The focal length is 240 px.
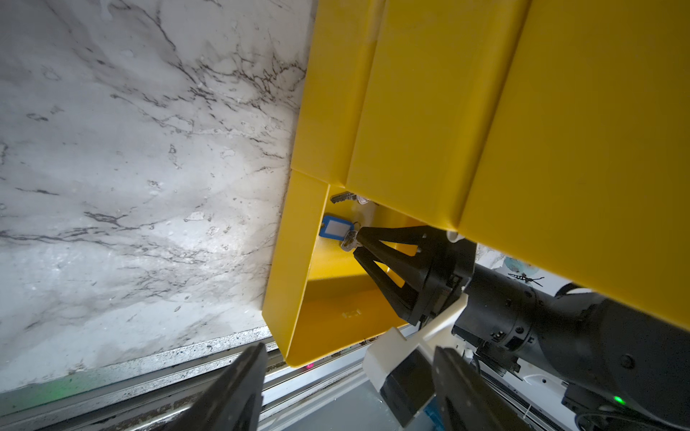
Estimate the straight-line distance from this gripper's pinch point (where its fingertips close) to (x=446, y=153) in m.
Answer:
0.084

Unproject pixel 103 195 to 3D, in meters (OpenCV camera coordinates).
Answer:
(-0.142, -0.013, 0.140)

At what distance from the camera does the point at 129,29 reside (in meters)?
0.128

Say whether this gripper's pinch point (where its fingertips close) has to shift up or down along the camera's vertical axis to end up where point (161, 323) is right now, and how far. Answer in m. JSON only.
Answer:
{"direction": "down", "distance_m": 0.022}

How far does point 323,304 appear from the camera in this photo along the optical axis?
0.271 metres

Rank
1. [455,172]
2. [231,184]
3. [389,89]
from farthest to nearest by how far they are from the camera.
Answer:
1. [231,184]
2. [389,89]
3. [455,172]

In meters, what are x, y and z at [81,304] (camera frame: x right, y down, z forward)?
(-0.164, 0.049, 0.148)

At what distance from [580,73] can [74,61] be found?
21.1 cm

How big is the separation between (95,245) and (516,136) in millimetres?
221

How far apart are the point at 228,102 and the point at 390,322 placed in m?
0.252

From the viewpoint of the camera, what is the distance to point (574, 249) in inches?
2.72

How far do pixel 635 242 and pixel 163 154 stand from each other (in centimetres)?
21.3

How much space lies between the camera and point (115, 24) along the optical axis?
124 mm

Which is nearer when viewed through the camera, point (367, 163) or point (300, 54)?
point (367, 163)

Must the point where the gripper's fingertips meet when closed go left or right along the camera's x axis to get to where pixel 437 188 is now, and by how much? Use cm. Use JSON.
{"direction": "right", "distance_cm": 3.6}

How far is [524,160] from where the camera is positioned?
0.079 m

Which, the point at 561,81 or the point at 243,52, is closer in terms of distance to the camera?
the point at 561,81

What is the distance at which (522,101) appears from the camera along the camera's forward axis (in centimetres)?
8.1

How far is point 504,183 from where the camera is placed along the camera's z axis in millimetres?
84

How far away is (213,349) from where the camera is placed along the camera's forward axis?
0.765ft

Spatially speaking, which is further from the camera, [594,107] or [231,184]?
[231,184]

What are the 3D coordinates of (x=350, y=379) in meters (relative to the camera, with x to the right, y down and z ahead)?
(0.003, 0.219, 0.355)

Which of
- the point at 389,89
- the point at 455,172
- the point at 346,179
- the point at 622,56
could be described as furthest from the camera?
the point at 346,179

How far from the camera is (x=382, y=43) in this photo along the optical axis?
5.02 inches

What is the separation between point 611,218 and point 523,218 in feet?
0.064

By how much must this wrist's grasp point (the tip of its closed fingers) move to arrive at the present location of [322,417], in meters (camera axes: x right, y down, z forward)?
(-0.037, 0.210, 0.243)

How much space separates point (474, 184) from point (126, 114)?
18.3cm
